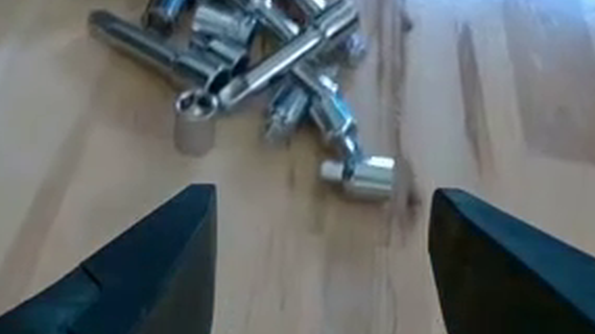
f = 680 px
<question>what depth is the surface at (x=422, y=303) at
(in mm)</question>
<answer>236 mm, roughly.</answer>
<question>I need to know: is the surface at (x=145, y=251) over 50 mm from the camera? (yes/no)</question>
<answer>Yes</answer>
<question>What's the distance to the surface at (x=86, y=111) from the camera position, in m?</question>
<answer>Roughly 0.264 m.</answer>
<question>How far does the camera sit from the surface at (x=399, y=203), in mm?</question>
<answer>Depth: 261 mm.</answer>
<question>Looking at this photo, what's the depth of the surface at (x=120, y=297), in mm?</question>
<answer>Its depth is about 69 mm.</answer>
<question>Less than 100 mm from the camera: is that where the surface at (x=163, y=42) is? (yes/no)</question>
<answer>No</answer>
